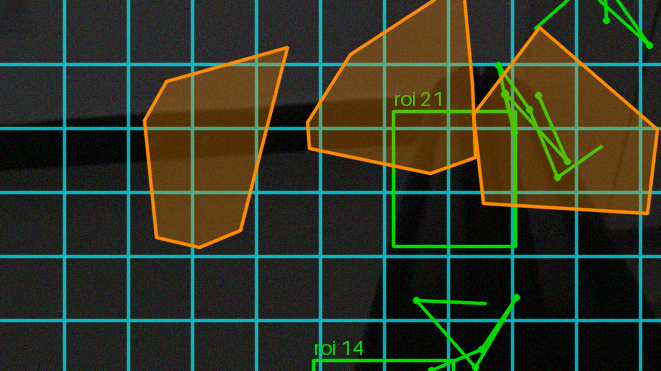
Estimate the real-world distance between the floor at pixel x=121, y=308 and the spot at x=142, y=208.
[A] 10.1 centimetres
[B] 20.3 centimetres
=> [A]
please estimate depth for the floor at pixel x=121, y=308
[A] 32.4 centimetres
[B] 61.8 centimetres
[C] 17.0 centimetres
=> [B]
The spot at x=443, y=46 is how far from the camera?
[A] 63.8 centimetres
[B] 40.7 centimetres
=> [A]
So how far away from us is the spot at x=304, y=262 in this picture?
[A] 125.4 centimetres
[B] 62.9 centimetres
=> [B]
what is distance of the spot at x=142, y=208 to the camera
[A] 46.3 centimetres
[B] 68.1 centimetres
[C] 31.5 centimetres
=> [B]
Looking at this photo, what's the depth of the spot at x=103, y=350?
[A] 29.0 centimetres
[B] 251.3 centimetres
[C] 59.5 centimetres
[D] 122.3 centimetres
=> [C]
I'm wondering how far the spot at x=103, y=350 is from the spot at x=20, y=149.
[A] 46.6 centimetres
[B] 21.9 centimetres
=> [B]
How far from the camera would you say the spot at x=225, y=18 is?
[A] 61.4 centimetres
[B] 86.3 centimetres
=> [A]
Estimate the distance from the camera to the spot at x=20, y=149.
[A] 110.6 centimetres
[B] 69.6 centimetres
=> [B]
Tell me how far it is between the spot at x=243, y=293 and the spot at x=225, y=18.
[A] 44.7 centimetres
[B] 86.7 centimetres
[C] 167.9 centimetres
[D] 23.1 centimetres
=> [D]
